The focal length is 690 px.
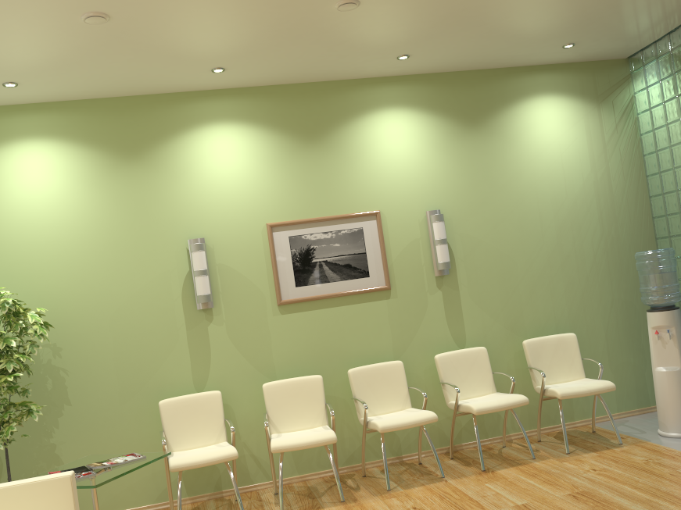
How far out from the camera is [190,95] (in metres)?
5.79

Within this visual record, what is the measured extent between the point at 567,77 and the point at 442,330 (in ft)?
8.75

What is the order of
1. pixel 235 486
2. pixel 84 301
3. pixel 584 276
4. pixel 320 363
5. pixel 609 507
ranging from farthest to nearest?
pixel 584 276, pixel 320 363, pixel 84 301, pixel 235 486, pixel 609 507

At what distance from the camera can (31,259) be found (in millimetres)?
5440

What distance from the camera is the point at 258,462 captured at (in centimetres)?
568

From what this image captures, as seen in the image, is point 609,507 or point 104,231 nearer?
point 609,507

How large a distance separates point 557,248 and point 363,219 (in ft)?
6.09

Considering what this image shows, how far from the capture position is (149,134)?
5.70 meters

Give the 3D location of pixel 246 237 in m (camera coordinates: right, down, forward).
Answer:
(-0.79, -0.15, 5.80)

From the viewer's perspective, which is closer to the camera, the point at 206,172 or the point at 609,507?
the point at 609,507

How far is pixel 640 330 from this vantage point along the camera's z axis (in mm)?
6505

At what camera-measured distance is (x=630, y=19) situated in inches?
219

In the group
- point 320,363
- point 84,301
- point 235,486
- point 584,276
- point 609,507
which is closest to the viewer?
point 609,507

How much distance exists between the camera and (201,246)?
18.3ft

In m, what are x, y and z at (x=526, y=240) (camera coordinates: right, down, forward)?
(1.70, -0.13, 6.33)

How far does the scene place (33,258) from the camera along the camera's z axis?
5445mm

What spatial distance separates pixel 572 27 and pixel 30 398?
5170mm

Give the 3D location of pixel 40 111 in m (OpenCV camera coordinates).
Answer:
(-2.39, -1.14, 5.54)

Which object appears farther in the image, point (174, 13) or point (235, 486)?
point (235, 486)

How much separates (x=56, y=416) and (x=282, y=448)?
1.86m

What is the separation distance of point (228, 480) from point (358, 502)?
1232 mm

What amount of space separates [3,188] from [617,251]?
537cm

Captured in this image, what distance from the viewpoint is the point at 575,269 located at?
6.41m
